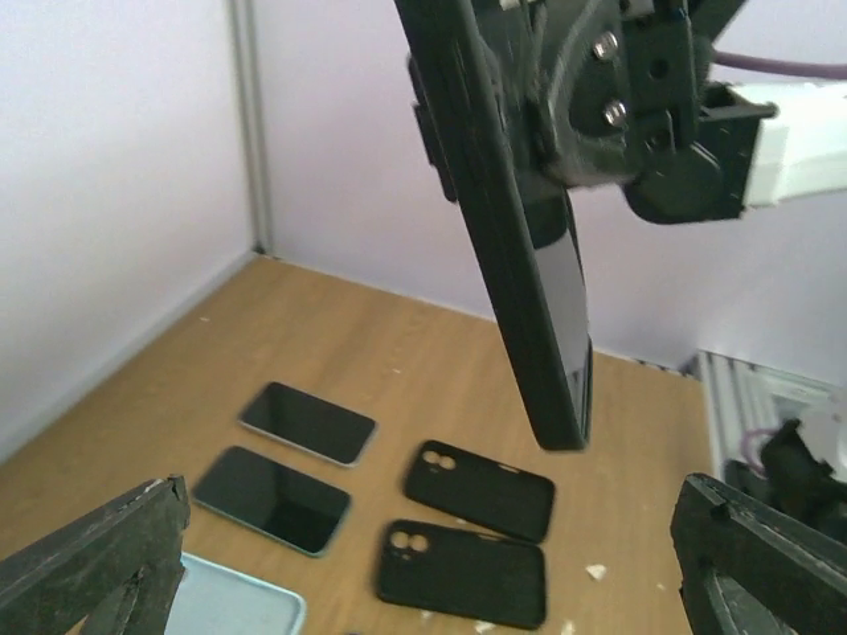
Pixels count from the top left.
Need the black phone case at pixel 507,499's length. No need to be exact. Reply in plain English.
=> The object referred to as the black phone case at pixel 507,499 is roughly 15 cm long.
